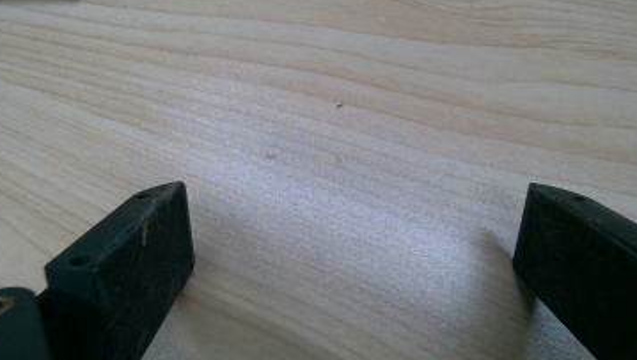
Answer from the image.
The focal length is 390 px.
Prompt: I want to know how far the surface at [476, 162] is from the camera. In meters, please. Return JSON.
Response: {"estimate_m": 0.114}

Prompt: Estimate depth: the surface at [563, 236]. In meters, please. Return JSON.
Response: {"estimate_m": 0.075}

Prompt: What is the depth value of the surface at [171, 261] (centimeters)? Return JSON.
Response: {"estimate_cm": 7.8}

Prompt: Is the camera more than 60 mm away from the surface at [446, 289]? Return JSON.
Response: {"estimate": true}

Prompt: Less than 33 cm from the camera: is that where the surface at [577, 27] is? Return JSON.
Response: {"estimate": true}

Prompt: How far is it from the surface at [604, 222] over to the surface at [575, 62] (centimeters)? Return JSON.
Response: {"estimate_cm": 8.7}

